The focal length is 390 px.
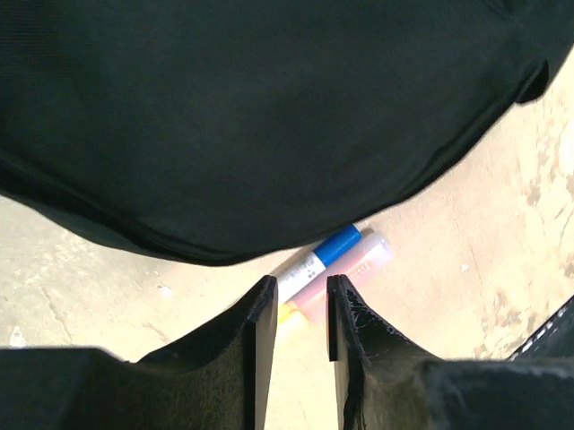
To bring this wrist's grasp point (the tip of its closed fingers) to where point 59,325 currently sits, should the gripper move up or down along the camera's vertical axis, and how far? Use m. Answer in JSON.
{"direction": "down", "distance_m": 0.037}

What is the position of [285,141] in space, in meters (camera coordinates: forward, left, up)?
(0.196, 0.000, 0.037)

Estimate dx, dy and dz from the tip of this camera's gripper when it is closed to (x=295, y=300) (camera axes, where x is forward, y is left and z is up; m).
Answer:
(0.103, 0.002, -0.029)

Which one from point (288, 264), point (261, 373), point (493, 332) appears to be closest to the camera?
point (261, 373)

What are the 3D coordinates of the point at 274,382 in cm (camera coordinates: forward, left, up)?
(26.5, 0.8, -11.5)

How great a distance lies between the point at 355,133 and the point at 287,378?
173 mm

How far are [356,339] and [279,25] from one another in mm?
152

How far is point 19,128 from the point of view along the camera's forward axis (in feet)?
0.51

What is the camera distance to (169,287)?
241 millimetres

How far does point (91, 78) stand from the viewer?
164mm

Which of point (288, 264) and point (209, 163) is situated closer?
point (209, 163)

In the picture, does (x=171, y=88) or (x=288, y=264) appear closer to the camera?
(x=171, y=88)

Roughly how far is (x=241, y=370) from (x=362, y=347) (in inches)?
0.99

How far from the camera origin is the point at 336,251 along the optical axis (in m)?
0.25

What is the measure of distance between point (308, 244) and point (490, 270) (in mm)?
150

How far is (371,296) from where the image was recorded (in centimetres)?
26.9

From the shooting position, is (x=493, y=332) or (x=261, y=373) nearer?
(x=261, y=373)

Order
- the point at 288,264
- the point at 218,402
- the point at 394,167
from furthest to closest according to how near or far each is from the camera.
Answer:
the point at 288,264 > the point at 394,167 > the point at 218,402

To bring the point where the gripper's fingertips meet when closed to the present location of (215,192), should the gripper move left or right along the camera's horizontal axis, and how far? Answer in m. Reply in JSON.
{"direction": "left", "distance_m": 0.041}

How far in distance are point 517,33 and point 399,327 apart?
20.4cm

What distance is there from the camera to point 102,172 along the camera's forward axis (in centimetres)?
17.2

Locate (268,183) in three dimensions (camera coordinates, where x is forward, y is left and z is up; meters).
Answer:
(0.196, 0.009, 0.016)

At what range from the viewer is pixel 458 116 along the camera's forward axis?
0.712 feet

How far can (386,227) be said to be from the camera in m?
0.26

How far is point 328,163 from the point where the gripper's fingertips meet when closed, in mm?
80

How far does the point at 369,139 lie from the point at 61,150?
14.4 centimetres

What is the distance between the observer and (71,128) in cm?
16.4
